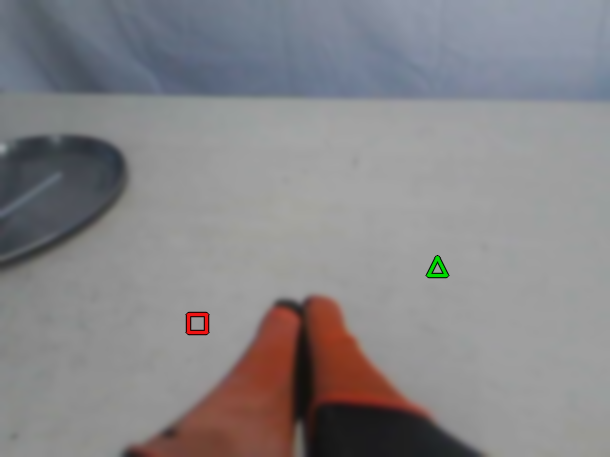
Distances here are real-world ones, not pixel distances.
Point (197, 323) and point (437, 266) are 19.0 centimetres apart.
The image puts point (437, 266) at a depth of 37.3 centimetres.
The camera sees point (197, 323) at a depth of 34.6 centimetres.
